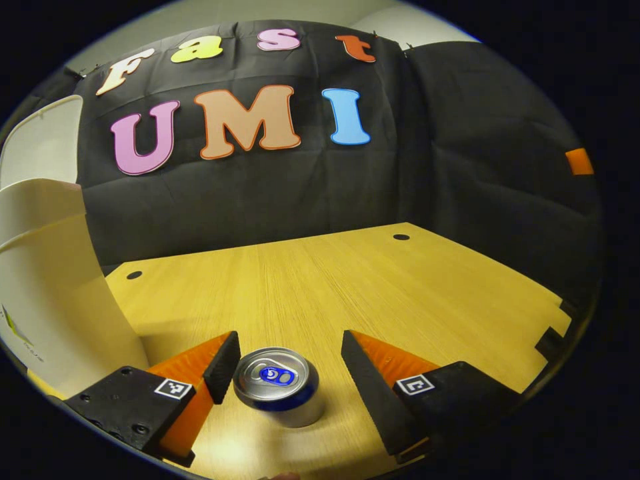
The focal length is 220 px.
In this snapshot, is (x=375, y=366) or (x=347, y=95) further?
(x=347, y=95)

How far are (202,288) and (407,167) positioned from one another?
2.711 ft

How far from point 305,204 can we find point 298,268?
342mm

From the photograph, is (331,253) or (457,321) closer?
(457,321)

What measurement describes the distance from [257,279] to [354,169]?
0.552 metres

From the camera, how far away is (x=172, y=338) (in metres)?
0.239

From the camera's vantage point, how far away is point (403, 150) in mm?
711

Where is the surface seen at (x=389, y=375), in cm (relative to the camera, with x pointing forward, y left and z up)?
(8.6, -4.1, -8.0)

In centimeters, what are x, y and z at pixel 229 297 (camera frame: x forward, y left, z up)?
(37.2, 17.5, -12.9)

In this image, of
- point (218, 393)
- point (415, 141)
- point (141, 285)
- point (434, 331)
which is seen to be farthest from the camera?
point (415, 141)

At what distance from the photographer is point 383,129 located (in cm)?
68.1

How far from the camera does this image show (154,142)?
1.638 feet

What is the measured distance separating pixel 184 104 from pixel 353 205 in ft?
2.516

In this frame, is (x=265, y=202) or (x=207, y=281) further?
(x=265, y=202)

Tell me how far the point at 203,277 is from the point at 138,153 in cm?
59.3

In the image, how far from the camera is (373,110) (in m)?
0.647

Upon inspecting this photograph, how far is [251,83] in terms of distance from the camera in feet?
1.703

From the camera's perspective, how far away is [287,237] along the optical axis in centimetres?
78.6

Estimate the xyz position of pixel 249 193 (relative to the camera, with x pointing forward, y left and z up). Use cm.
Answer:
(68.2, 23.9, 18.6)

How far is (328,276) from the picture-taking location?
447mm

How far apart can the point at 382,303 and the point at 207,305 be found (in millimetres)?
321

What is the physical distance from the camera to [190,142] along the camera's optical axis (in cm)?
55.0

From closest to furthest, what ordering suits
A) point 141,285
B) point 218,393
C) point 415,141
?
1. point 218,393
2. point 141,285
3. point 415,141
